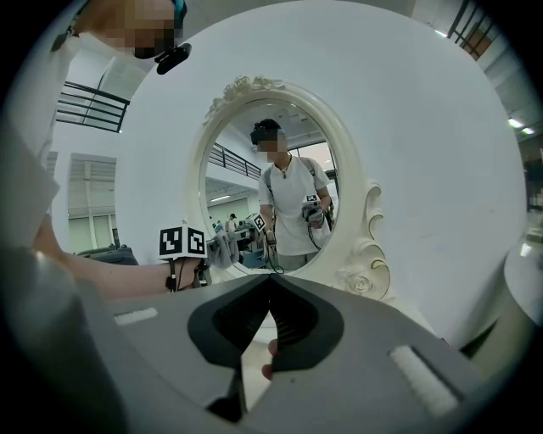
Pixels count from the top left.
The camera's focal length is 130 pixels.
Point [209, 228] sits 17 inches from the camera.
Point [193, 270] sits 9 inches from the camera.
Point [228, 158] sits 156 inches from the camera.
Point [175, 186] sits 17 inches from the camera.
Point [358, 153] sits 9 inches from the camera.
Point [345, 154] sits 10 inches from the camera.
